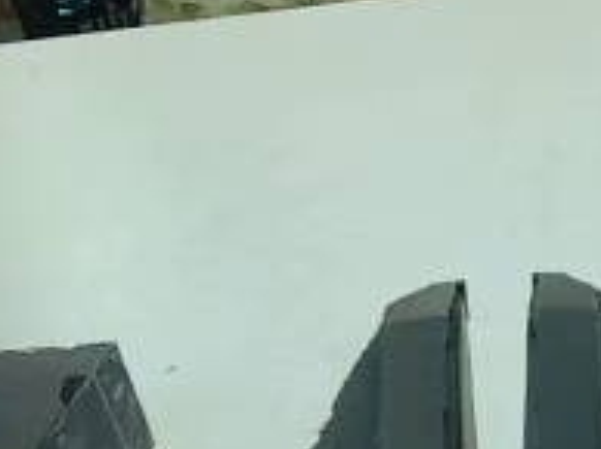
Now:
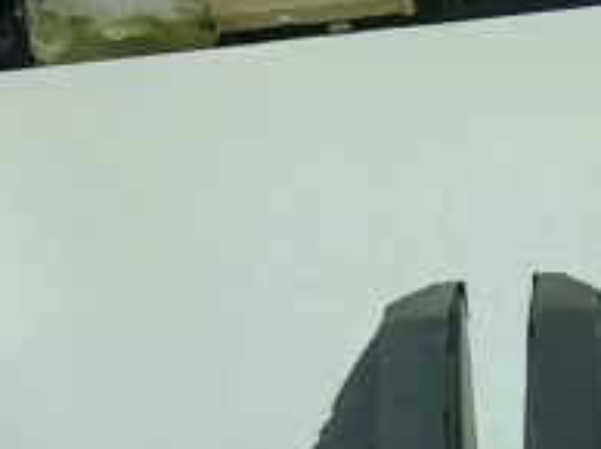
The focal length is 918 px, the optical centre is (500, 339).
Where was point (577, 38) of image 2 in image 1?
out of view
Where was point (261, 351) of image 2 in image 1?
[354, 265]
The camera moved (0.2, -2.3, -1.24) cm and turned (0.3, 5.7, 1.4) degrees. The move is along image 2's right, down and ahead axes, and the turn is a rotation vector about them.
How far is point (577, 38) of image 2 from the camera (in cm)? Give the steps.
Match in image 1: out of view, so can't triangulate
Depth ≈ 57.4 cm
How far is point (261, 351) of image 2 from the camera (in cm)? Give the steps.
Match in image 1: (354, 265)
Lens distortion: small
With the camera's turn undone = (354, 265) rotated by (-0.3, -5.7, -1.4) degrees = (257, 273)
Shift in y = 273 - 351 = -78 px
Pixels from centre = 273 - 339 = -66 px
Depth = (focal length * move down - pixels from centre * move ahead) / shift = (918 * (-2.3) - (-66) * (-1.24)) / (-78) = (-2111.4 - 81.84) / (-78) = -2193.24 / (-78) = 28.1 cm
